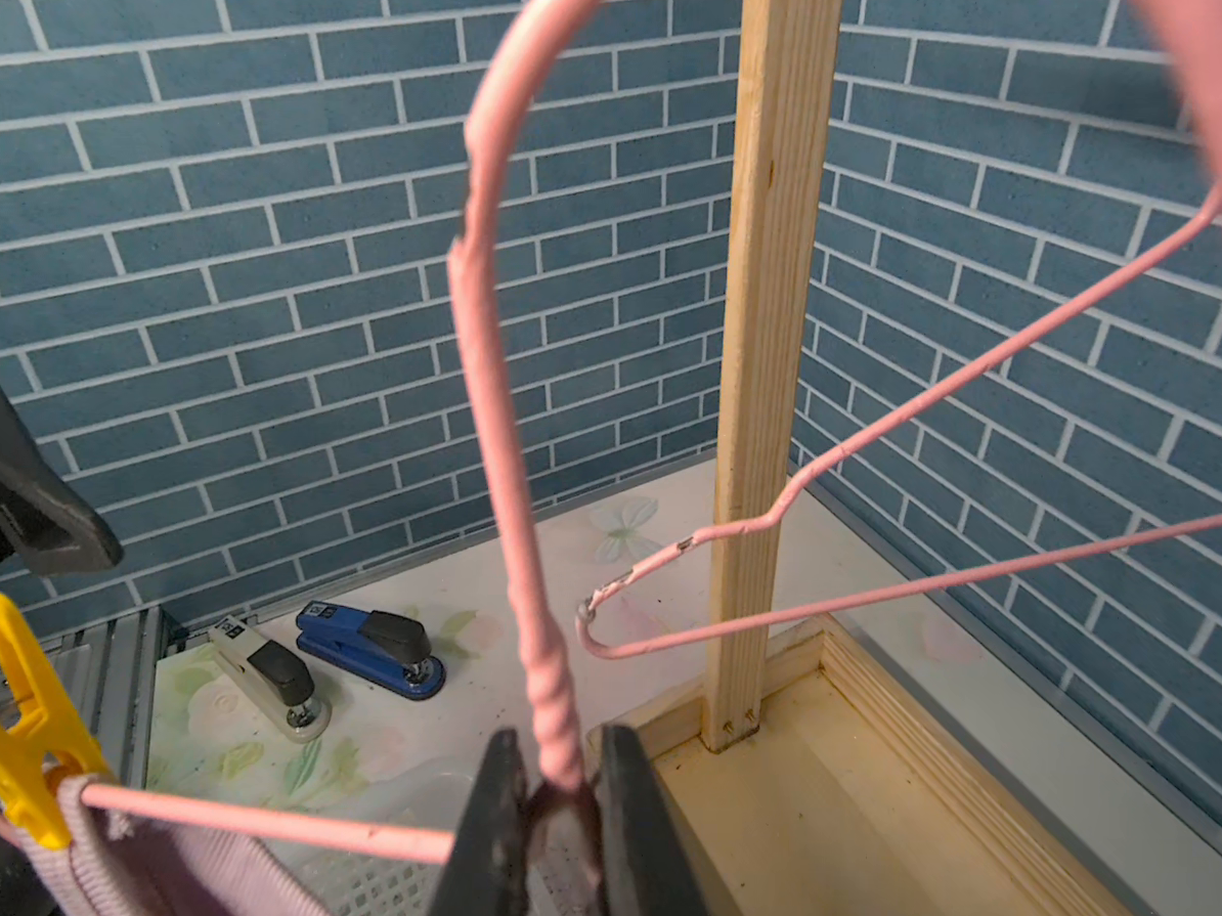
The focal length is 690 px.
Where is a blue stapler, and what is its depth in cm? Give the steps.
Position in the image: (377, 645)
Endpoints: (302, 610), (446, 674)
Apparent span = sqrt((446 - 302)^2 + (674 - 610)^2) = 158 px
True span ≈ 14.8 cm
Depth = focal length * true span / apparent span = 690 * 14.8 / 158 = 64.6 cm
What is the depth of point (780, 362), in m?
0.399
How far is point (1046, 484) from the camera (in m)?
0.586
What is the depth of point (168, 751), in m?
0.587
